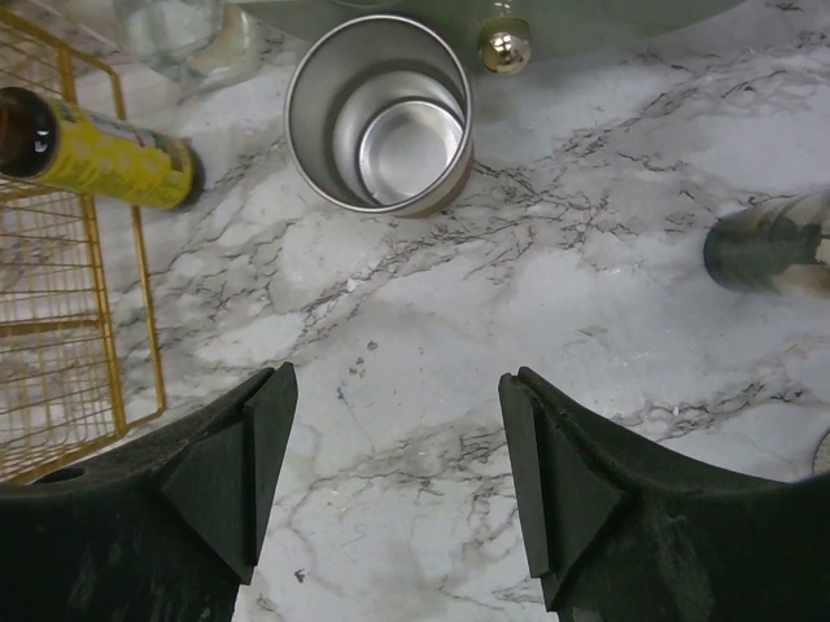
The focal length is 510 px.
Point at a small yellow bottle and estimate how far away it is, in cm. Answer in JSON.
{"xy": [61, 145], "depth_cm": 20.9}
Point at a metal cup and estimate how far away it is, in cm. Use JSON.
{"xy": [379, 106], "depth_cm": 27.5}
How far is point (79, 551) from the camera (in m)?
0.056
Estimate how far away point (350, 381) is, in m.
0.302
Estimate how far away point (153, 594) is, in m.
0.072
